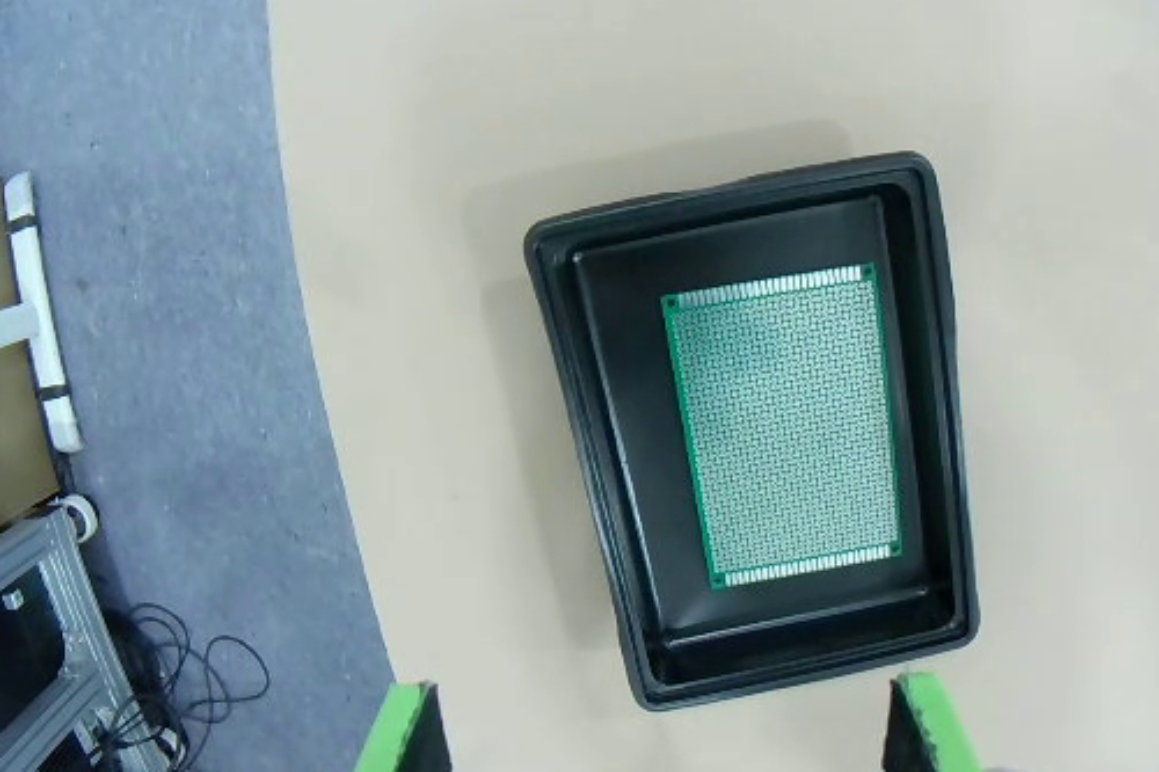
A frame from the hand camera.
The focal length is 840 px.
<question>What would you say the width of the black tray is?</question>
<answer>0.133 metres</answer>
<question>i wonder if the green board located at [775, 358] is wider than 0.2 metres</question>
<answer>no</answer>
